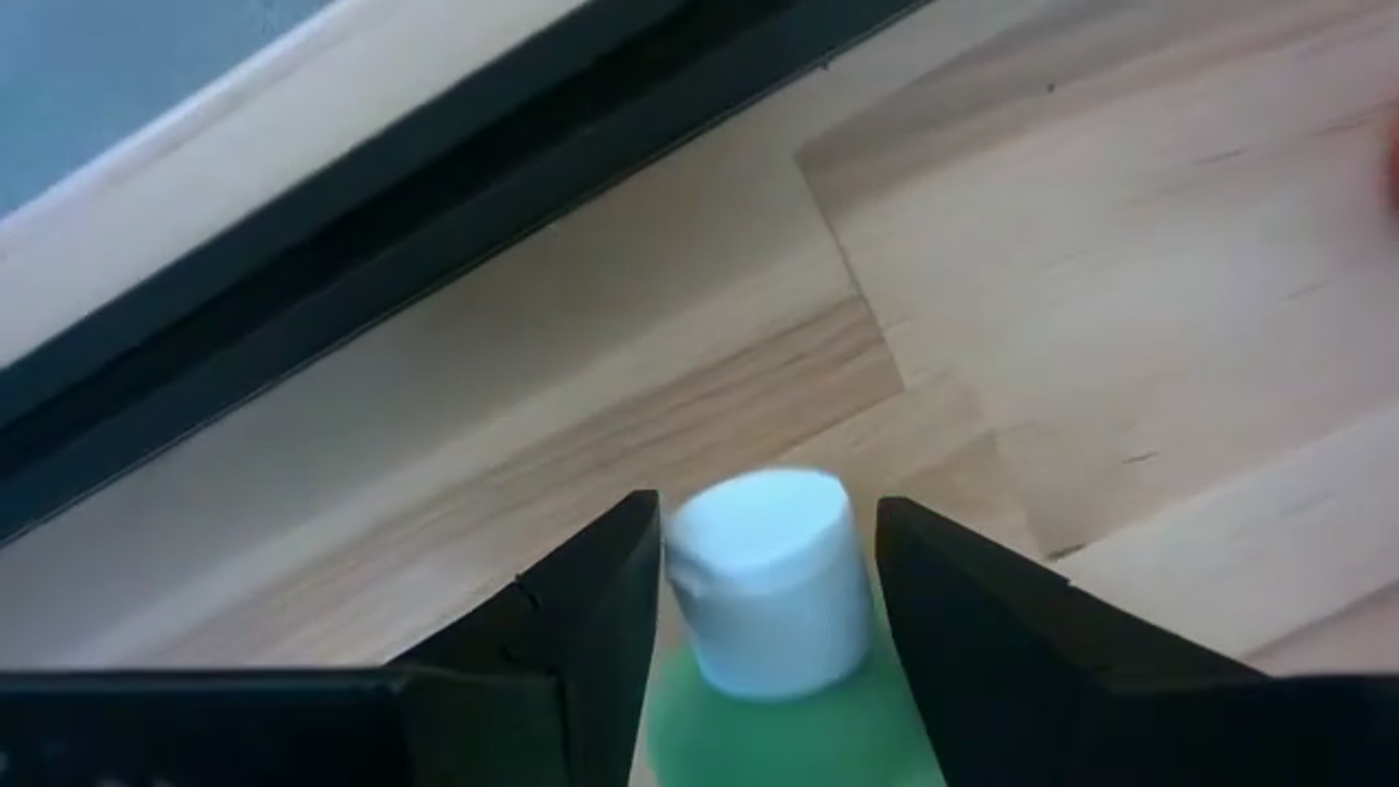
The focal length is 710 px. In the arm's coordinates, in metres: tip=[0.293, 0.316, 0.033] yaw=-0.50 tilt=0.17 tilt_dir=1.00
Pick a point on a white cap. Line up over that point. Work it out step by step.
White cap: at (761, 573)
Going straight down, the gripper lands at: (770, 523)
Error right in the image ~ -0.002 m
Error up in the image ~ -0.002 m
Image right, in the arm's axes = (cos(yaw), sin(yaw)) = (cos(-0.50), sin(-0.50)) = (0.878, -0.479)
Image up, in the arm's axes = (-sin(yaw), cos(yaw)) = (0.479, 0.878)
Move = error right * image right + error up * image up = -0.002 * (0.878, -0.479) + (-0.002) * (0.479, 0.878) = (-0.003, -0.001) m
Target = tip + move = (0.293, 0.316) + (-0.003, -0.001) = (0.290, 0.315) m
Distance to move = sqrt((-0.003)**2 + (-0.001)**2) = 0.003 m
Lined up before the move (within 0.02 m)? 0.003 < 0.02, so yes
